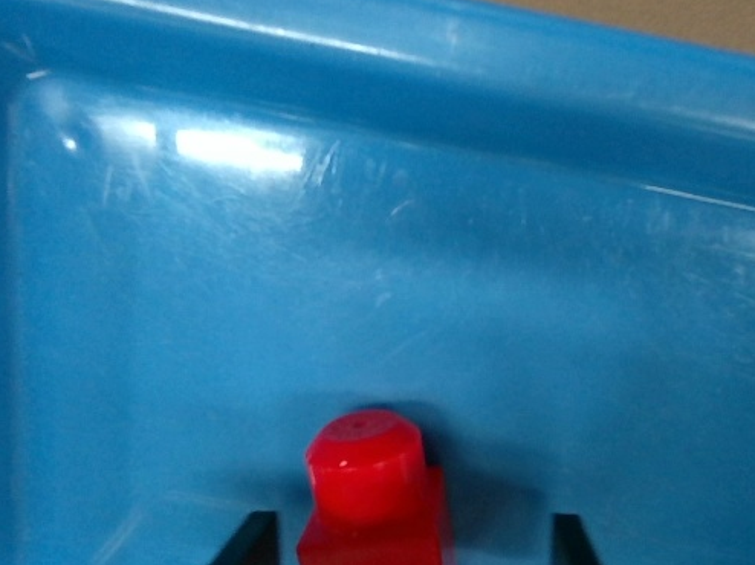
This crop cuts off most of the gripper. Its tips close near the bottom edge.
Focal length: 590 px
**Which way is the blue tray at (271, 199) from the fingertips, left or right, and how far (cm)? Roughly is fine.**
3 centimeters to the left

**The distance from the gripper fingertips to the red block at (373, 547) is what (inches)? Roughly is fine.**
approximately 2 inches

